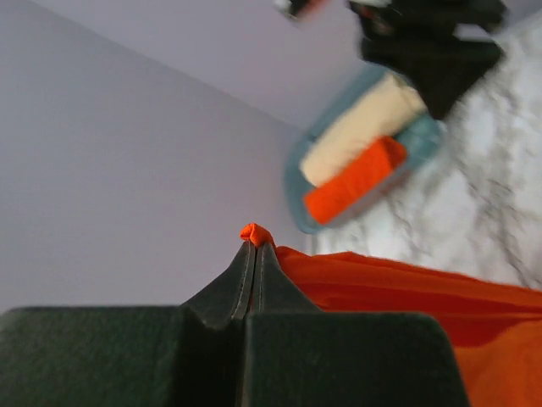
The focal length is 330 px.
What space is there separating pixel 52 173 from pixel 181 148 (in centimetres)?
22.9

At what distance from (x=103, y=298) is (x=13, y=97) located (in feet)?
1.141

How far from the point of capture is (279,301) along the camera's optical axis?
8.1 centimetres

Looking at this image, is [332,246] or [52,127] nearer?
[52,127]

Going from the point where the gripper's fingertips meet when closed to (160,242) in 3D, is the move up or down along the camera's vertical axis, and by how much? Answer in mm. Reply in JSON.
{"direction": "down", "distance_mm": 45}

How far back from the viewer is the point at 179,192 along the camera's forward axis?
0.640 meters

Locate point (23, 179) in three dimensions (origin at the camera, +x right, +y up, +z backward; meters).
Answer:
(-0.382, 0.043, -0.501)

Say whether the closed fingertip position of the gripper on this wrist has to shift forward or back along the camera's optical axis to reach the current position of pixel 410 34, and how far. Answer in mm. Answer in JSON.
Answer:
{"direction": "forward", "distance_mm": 77}

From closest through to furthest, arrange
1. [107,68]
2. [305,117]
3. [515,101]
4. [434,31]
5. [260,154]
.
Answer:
1. [434,31]
2. [515,101]
3. [107,68]
4. [260,154]
5. [305,117]

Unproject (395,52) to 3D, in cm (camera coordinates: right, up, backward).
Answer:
(8.5, 10.7, -22.7)

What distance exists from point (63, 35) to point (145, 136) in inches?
8.79

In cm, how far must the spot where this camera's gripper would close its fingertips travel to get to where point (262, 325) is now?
11.7

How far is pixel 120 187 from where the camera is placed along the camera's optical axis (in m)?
0.581

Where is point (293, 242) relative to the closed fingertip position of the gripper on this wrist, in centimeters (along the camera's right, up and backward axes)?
(5.3, -6.3, -62.5)

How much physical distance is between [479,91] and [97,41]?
0.692 m

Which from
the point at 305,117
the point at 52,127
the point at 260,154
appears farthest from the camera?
the point at 305,117

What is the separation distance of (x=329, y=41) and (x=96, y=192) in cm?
49.8

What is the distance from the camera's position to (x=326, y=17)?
0.571 meters

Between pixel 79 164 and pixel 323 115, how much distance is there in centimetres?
54.6

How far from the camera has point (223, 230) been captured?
2.218 ft

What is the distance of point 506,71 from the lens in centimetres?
51.6

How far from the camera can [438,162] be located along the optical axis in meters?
0.574

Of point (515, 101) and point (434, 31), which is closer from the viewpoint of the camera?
point (434, 31)

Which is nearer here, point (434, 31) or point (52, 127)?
point (434, 31)

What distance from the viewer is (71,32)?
1.965 feet

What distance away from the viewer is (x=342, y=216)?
687 millimetres

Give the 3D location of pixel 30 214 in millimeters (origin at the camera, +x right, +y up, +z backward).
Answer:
(-366, -11, -496)
